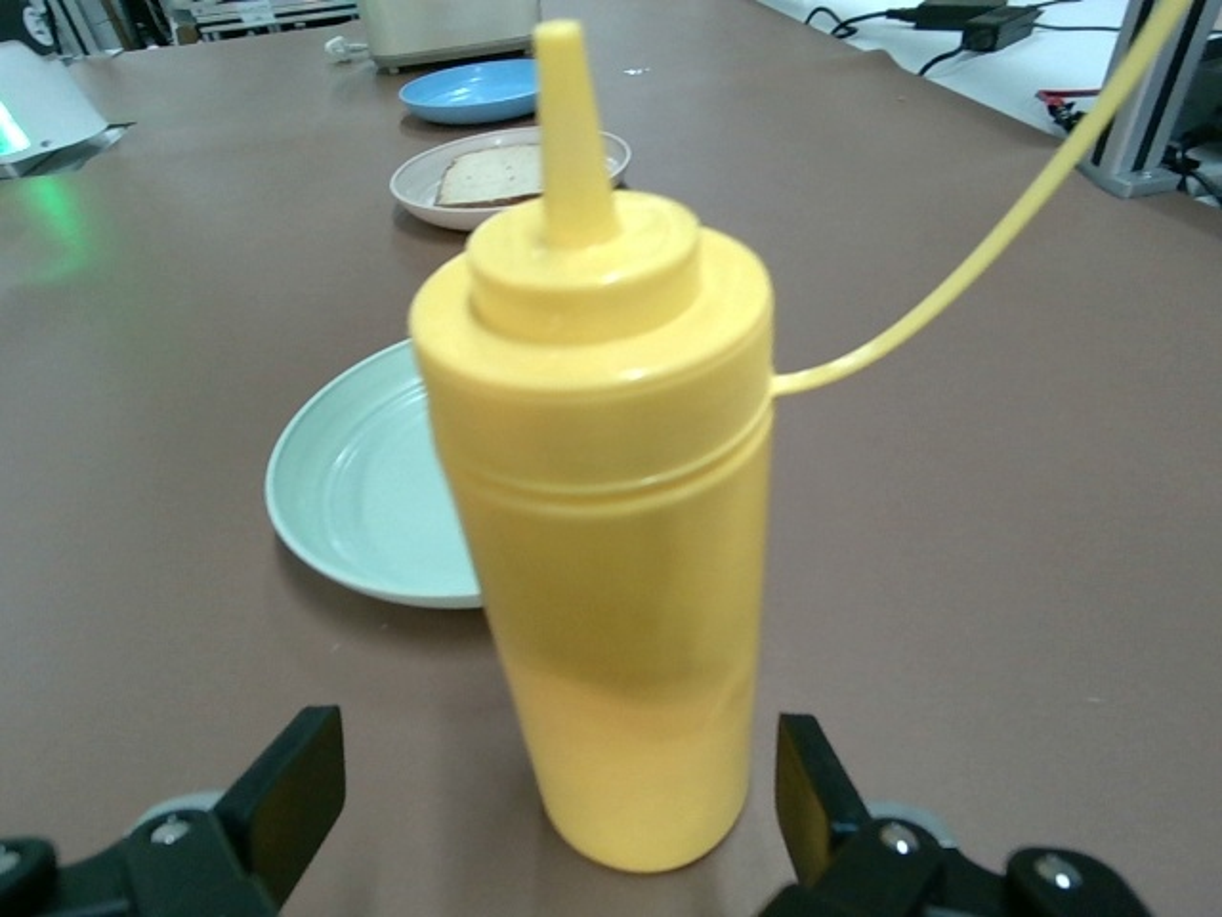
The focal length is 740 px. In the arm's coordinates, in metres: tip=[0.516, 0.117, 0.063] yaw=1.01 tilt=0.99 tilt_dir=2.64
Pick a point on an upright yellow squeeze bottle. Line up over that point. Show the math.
Upright yellow squeeze bottle: pixel (602, 518)
Going straight down, the gripper lands at: (567, 730)
Gap right in the picture ≈ 0.015 m
Gap up in the picture ≈ -0.006 m (measured in the arm's xy plane; from this camera angle, the point appears above the landing spot)
Picture right, in the arm's axes = (cos(yaw), sin(yaw)) = (cos(1.01), sin(1.01)) = (0.532, 0.847)
Picture up, in the arm's axes = (-sin(yaw), cos(yaw)) = (-0.847, 0.532)
Move = gap right * picture right + gap up * picture up = 0.015 * (0.532, 0.847) + (-0.006) * (-0.847, 0.532) = (0.013, 0.010) m
Target = tip + move = (0.516, 0.117) + (0.013, 0.010) = (0.529, 0.127) m
Distance to move = sqrt(0.013^2 + 0.010^2) = 0.016 m
Lined up before the move (within 0.02 m)? 0.016 < 0.02, so yes
